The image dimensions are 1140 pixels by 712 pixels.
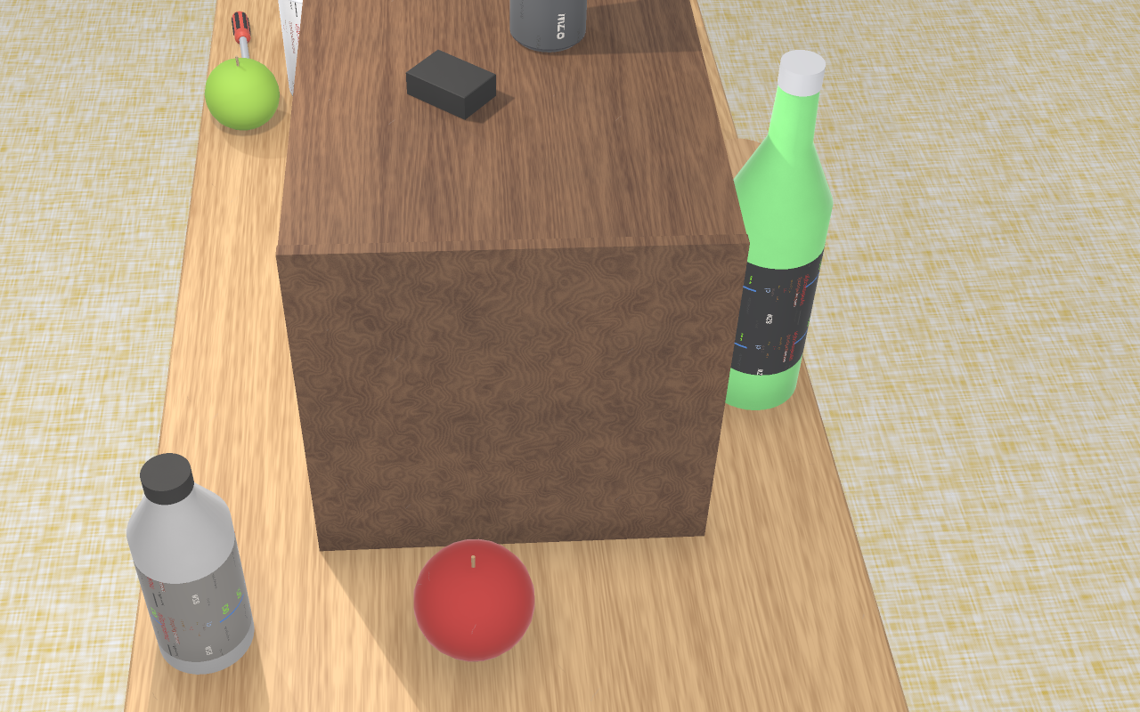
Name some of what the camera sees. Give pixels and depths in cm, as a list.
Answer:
- screwdriver (241, 31): 149.1 cm
- bottle (781, 240): 103.7 cm

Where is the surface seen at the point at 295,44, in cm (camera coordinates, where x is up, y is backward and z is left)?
(29.5, -138.1, 25.9)

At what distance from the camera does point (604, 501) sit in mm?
1035

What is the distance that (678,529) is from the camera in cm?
106.4

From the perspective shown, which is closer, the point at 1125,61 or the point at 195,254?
the point at 195,254

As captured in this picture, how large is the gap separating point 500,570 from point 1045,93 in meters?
2.056

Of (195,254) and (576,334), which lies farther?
(195,254)

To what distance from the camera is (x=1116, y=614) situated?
1868mm

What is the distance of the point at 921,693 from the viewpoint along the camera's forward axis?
177.7 cm

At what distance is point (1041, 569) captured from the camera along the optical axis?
1915 millimetres

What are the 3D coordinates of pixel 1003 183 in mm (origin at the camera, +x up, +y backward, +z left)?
(293, -2491, -738)

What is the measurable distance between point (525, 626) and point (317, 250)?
0.289 m

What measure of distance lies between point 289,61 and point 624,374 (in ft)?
2.053

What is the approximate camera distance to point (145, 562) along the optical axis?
0.896 metres

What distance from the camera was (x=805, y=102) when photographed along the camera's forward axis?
982mm

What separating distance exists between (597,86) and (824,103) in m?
1.738

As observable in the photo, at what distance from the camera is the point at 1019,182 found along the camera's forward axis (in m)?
2.494

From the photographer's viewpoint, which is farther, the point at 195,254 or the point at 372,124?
the point at 195,254
